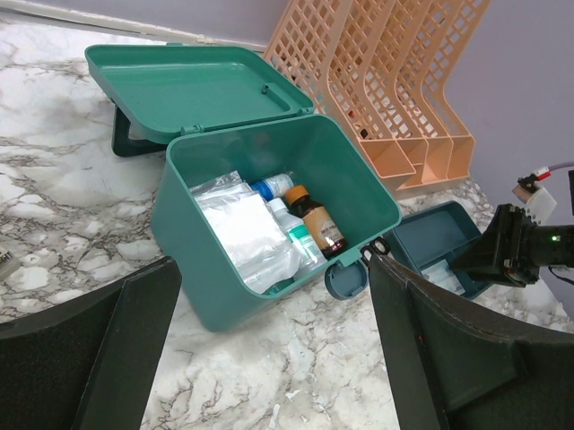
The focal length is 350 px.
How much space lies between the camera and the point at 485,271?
51.3 cm

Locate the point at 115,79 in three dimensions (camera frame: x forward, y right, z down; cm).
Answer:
(36.0, -18.1, -14.5)

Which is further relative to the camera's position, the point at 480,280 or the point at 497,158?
the point at 497,158

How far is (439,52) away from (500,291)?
0.470 m

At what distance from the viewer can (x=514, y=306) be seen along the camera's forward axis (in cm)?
61.0

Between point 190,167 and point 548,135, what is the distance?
0.716 metres

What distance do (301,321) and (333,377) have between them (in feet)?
0.228

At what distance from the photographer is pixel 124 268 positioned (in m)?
0.342

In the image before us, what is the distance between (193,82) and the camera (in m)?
0.411

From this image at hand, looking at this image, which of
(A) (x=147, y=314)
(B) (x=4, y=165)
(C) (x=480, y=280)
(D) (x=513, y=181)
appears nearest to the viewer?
(A) (x=147, y=314)

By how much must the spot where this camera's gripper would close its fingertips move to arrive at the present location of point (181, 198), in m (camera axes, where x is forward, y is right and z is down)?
(0.136, -0.081, -0.036)

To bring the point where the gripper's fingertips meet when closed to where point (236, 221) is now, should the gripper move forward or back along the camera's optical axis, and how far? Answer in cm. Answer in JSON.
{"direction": "forward", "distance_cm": 17.7}

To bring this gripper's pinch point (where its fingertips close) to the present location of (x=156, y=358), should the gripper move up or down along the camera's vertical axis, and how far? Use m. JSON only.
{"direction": "down", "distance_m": 0.031}

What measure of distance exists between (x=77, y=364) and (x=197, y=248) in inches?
8.66

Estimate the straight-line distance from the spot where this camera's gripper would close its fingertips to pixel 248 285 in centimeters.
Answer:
15.8

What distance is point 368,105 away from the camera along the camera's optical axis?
21.86 inches

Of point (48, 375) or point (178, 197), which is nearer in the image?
point (48, 375)

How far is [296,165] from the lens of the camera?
0.465m

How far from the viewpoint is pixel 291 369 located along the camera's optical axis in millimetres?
369

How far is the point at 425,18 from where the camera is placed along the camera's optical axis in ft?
2.107

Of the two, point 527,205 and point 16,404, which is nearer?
point 16,404

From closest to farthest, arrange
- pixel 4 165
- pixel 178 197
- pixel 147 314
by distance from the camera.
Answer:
1. pixel 147 314
2. pixel 178 197
3. pixel 4 165

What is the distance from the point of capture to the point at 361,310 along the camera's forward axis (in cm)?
45.2

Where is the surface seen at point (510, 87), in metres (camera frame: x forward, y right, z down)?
(0.730, 0.463, -0.278)

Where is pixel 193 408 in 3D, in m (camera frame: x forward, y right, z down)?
(0.309, -0.086, 0.168)

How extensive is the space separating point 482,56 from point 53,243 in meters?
0.866

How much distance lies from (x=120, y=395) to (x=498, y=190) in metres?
0.864
